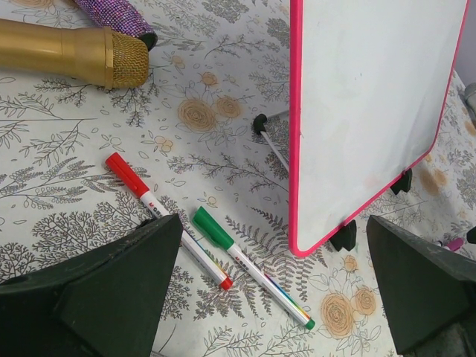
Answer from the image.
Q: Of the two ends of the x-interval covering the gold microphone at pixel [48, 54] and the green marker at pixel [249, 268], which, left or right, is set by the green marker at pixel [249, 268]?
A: right
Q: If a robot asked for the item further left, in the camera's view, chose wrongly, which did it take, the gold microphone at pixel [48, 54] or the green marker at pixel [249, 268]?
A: the green marker
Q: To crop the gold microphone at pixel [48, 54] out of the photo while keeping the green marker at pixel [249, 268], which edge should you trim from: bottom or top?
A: top
